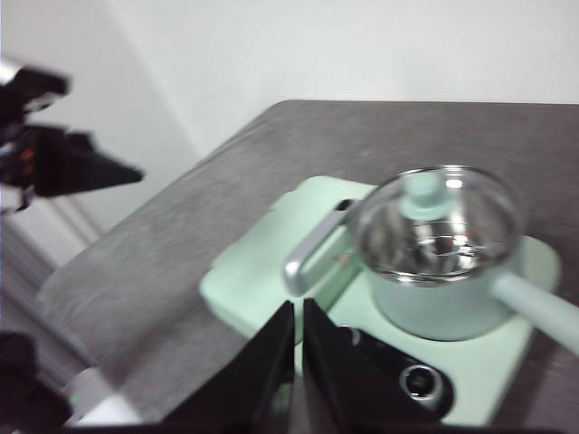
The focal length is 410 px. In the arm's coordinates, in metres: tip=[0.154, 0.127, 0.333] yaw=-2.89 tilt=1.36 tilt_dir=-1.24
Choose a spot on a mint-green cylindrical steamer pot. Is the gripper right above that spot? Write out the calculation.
Mint-green cylindrical steamer pot: pixel (437, 232)
Going straight down, the gripper lands: below the image
Offset right in the image ≈ 0.076 m
Offset up in the image ≈ 0.226 m
Image right, in the arm's axes = (cos(yaw), sin(yaw)) = (cos(-2.89), sin(-2.89)) = (-0.969, -0.249)
Image up, in the arm's axes = (-sin(yaw), cos(yaw)) = (0.249, -0.969)
Move = offset right * image right + offset up * image up = 0.076 * (-0.969, -0.249) + 0.226 * (0.249, -0.969) = (-0.017, -0.238) m
Goal = tip + move = (0.154, 0.127) + (-0.017, -0.238) = (0.137, -0.111) m
Length of the move = sqrt((-0.017)^2 + (-0.238)^2) = 0.239 m
Lined up (within 0.02 m)? 0.239 >= 0.02, so no
